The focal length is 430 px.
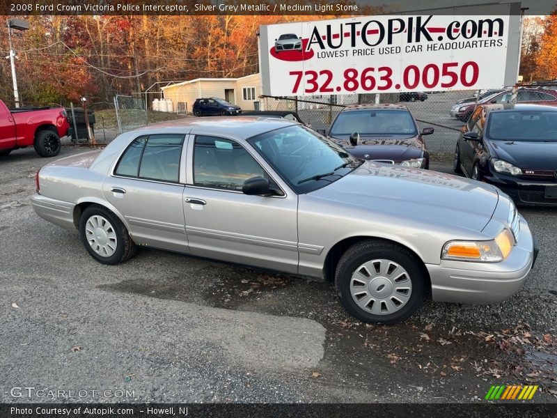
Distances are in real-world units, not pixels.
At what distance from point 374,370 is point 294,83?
10.4 meters

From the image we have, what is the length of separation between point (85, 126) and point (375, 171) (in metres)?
13.1

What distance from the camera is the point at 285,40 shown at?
11766mm

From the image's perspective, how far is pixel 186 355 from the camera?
3.08 metres

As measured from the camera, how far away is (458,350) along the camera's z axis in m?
3.07

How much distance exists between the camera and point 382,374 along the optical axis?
2844 mm

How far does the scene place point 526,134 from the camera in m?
6.74

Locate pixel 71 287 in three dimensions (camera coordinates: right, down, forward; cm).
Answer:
(-205, 77, 422)

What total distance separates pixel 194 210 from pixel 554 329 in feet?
10.2

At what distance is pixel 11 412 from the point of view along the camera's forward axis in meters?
2.58

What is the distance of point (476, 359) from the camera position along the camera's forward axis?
2963 mm

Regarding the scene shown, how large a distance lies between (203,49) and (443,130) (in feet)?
122

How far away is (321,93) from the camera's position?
39.6 feet

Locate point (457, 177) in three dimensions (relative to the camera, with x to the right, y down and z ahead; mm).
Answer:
(1805, -320, 4309)

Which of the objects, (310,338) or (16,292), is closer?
(310,338)

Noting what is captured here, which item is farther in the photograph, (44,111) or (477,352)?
(44,111)

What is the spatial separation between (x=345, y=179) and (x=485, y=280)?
1447 millimetres

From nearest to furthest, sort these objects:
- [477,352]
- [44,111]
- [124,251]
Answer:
1. [477,352]
2. [124,251]
3. [44,111]

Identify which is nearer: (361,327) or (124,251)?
(361,327)

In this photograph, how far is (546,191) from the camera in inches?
225

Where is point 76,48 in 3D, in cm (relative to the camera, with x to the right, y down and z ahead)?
(-1813, -1443, 3834)

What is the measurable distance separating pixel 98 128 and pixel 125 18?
24842 mm

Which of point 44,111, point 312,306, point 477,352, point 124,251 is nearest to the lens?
point 477,352
